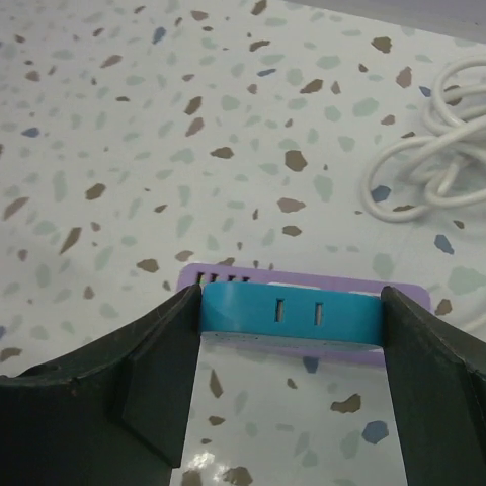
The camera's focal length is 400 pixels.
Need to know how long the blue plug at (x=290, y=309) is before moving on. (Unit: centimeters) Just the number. 6.0
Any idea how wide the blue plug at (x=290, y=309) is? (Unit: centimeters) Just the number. 1.6
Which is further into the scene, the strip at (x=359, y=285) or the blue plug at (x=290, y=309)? strip
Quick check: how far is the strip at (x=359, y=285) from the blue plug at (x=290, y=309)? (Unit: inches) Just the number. 4.6
